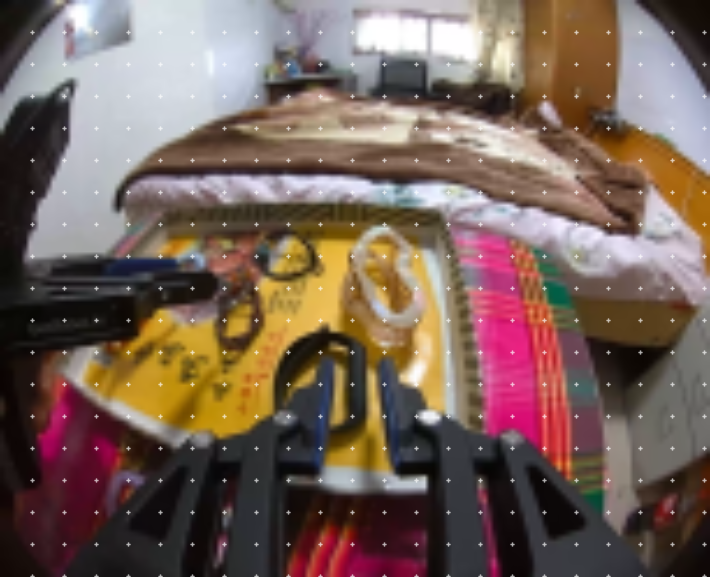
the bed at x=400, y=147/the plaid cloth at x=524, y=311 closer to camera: The plaid cloth.
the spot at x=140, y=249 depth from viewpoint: 24.1cm.
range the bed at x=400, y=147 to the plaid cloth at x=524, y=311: 58.1cm.
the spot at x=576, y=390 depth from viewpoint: 14.7cm.
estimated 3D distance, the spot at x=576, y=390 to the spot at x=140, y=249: 44.3cm.
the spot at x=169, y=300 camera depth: 11.8cm.
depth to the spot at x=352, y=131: 74.9cm.
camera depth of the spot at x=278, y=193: 48.6cm.
